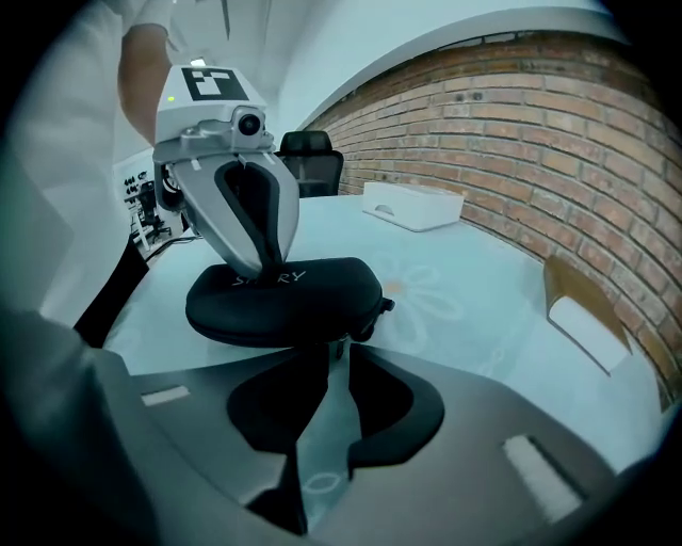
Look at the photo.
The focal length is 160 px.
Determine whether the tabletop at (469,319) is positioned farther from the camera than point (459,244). No
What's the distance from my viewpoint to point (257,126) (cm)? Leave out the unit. 9.9
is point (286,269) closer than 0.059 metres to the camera No
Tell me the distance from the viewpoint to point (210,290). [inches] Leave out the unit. 3.7
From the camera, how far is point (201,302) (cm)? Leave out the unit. 8.9
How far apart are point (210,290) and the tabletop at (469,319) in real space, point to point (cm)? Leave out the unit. 23.5
